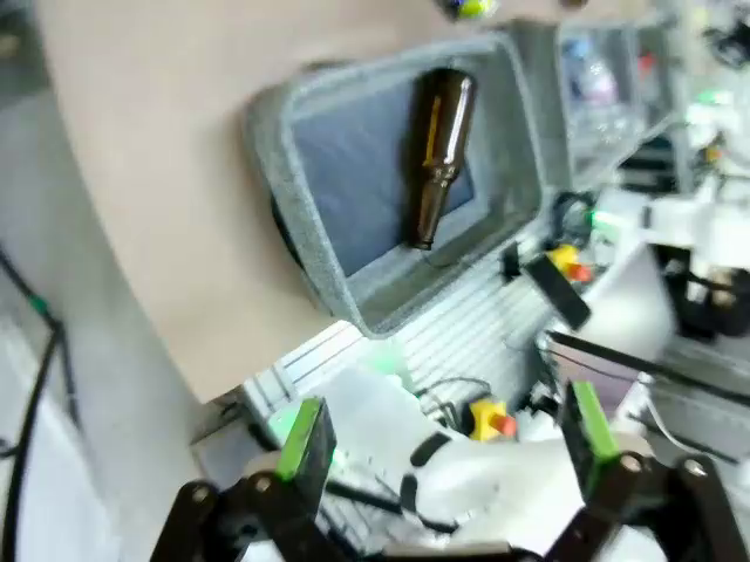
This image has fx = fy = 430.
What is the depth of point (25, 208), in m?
0.891
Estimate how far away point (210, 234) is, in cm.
34.5
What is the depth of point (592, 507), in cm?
7.6
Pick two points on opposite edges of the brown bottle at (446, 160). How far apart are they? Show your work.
Actual size ~ 4.1 cm
Endpoints: (425, 157), (463, 164)
Size in the image = sqrt((463 - 425)**2 + (164 - 157)**2) = 39 px
